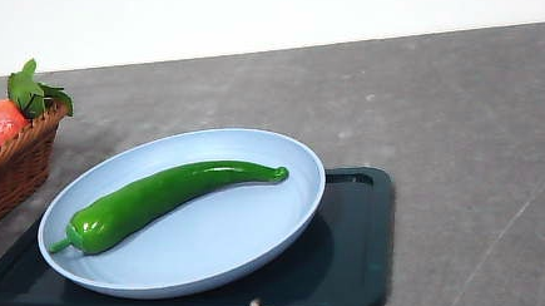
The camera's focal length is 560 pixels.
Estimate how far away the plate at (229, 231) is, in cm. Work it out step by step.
Real size ≈ 19.1 cm
Edge pixels: (43, 254), (324, 174)
Size in the image = √((324 − 43)² + (254 − 174)²) = 292 px
Depth = focal length × real size / size in the image = 560 × 19.1 / 292 = 36.6 cm
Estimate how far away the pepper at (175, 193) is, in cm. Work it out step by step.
Real size ≈ 14.6 cm
Edge pixels: (65, 237), (253, 163)
Size in the image = √((253 − 65)² + (237 − 163)²) = 202 px
Depth = focal length × real size / size in the image = 560 × 14.6 / 202 = 40.5 cm
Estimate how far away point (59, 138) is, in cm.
60.6
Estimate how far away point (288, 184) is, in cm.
41.5
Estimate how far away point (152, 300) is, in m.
0.339
